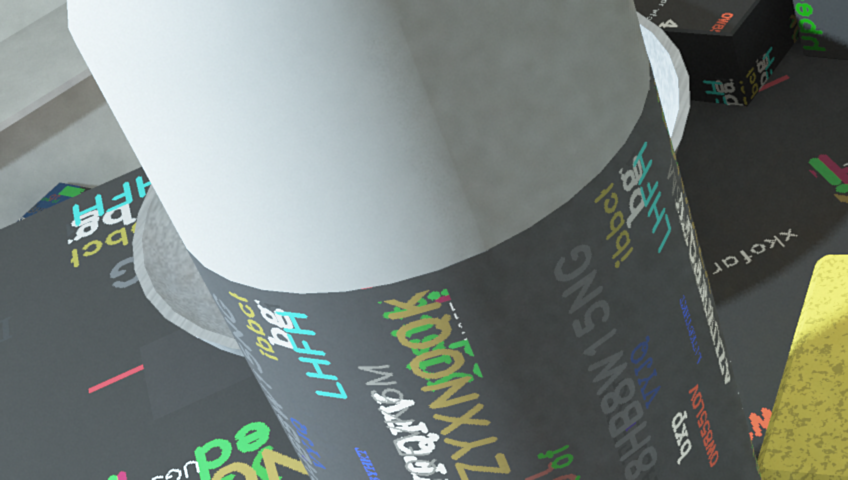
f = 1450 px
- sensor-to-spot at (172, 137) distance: 0.186 metres
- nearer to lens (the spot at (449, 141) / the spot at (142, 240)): the spot at (449, 141)
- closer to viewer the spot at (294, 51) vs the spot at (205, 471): the spot at (294, 51)
